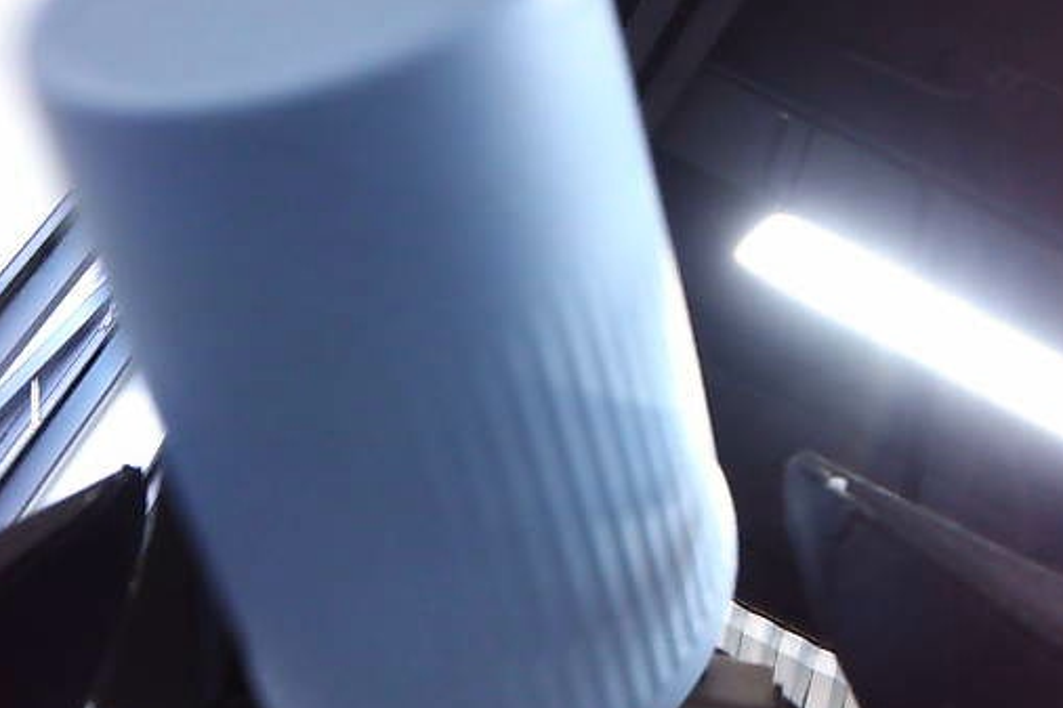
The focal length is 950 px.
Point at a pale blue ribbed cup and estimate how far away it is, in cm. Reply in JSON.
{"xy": [337, 95], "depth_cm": 8.2}
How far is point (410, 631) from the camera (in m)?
0.11
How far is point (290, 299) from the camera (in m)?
0.09
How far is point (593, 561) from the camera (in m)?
0.11
